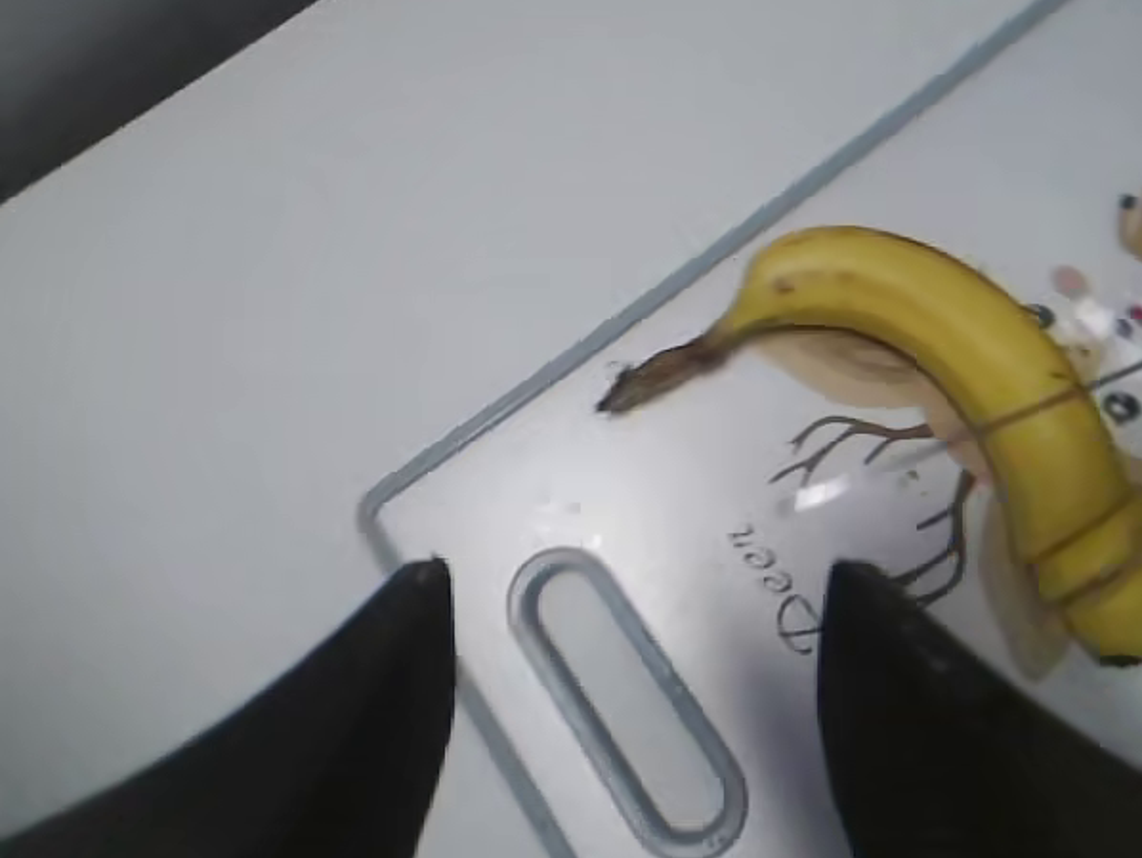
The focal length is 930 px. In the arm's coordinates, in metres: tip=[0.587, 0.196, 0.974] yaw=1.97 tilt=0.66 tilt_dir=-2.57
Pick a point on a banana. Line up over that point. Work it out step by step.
Banana: at (1093, 549)
Where the gripper would land: (704, 651)
Gap right in the image ≈ 0.112 m
Gap up in the image ≈ 0.030 m
Image right, in the arm's axes = (cos(yaw), sin(yaw)) = (cos(1.97), sin(1.97)) = (-0.389, 0.921)
Image up, in the arm's axes = (-sin(yaw), cos(yaw)) = (-0.921, -0.389)
Move = gap right * image right + gap up * image up = 0.112 * (-0.389, 0.921) + 0.030 * (-0.921, -0.389) = (-0.071, 0.091) m
New position = tip + move = (0.587, 0.196) + (-0.071, 0.091) = (0.516, 0.287) m
Length of the move = sqrt((-0.071)^2 + 0.091^2) = 0.115 m
Lined up already (within 0.02 m)? 0.115 >= 0.02, so no
